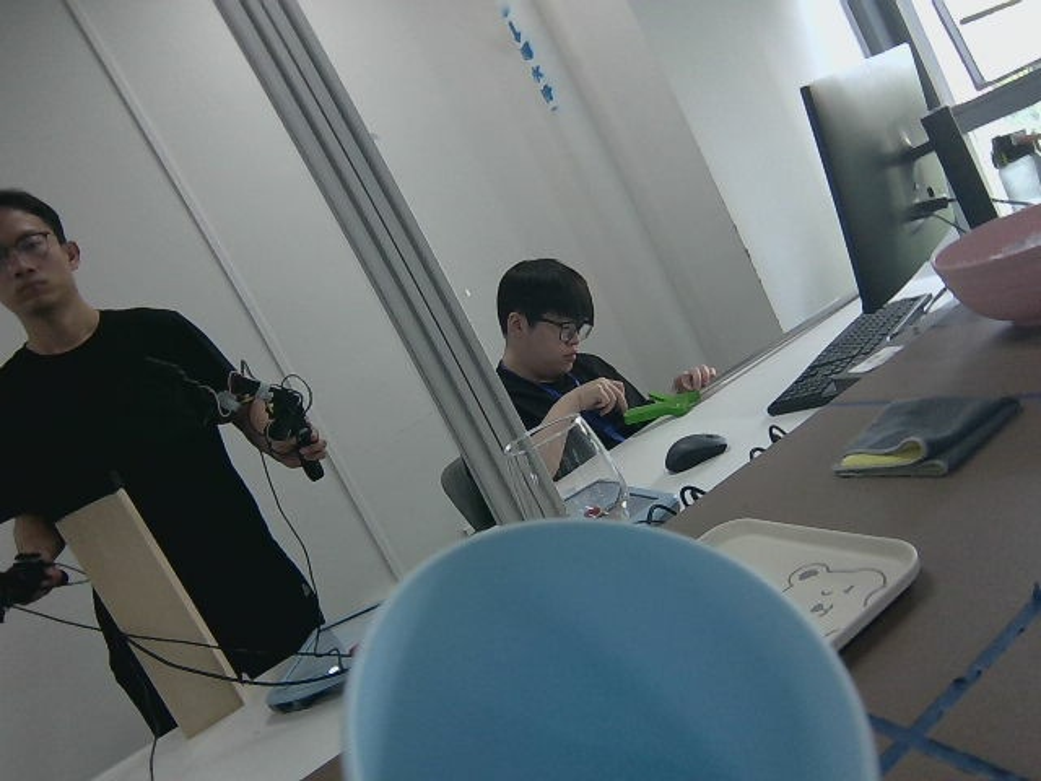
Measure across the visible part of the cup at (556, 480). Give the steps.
Actual span ≈ 7.3 cm
Edge pixels: (516, 494), (611, 462)
Span in the image = √((611 - 516)² + (494 - 462)²) = 100 px
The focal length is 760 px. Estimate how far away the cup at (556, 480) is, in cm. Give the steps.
Depth = focal length · actual span / span in the image = 760 · 7.3 / 100 = 55.5 cm
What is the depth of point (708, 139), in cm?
242.6
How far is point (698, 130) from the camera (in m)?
2.40
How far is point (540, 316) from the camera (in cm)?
166.6
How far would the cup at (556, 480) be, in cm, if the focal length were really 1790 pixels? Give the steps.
Depth = focal length · actual span / span in the image = 1790 · 7.3 / 100 = 130.7 cm
